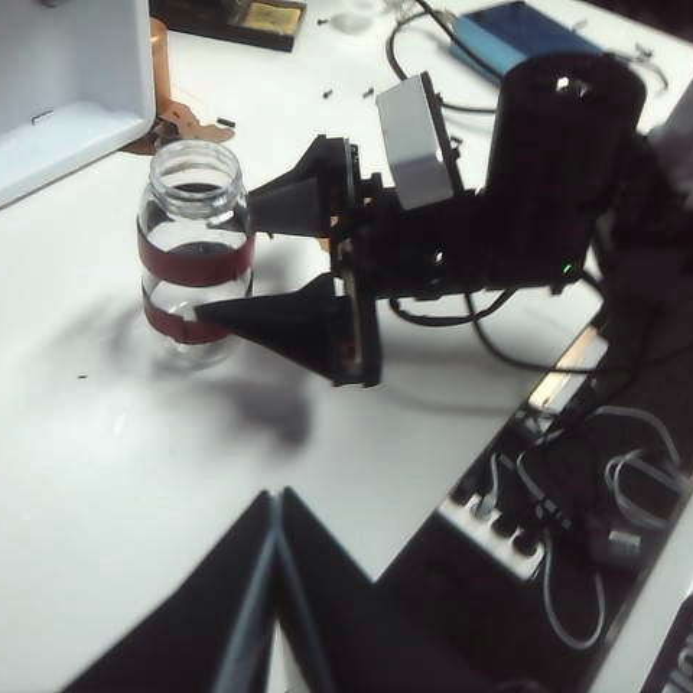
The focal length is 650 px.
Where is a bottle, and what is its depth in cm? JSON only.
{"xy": [195, 234], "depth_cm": 32.4}
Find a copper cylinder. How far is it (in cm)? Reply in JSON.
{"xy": [156, 29], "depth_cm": 52.8}
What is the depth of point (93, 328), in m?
0.420
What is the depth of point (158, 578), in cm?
32.8
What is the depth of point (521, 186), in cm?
30.5
